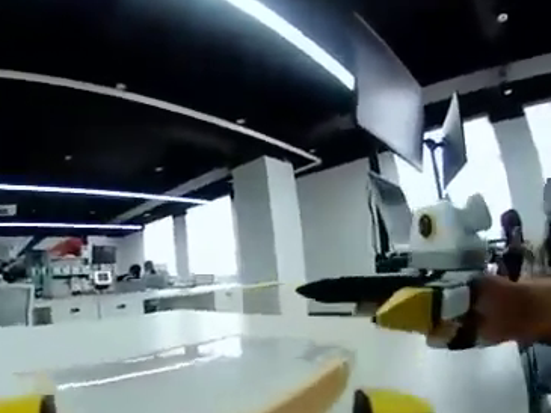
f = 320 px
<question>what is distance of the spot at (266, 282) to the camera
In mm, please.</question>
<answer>The camera is 4665 millimeters from the spot at (266, 282).</answer>
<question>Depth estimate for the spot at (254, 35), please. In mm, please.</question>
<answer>Its depth is about 2539 millimeters.</answer>
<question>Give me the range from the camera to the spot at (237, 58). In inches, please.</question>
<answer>That's 110.1 inches.</answer>
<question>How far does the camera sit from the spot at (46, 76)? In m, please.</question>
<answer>The spot at (46, 76) sits about 2.118 meters away.</answer>
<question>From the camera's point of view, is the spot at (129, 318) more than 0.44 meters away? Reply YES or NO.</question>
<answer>YES</answer>
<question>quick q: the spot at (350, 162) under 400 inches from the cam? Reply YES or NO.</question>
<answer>YES</answer>
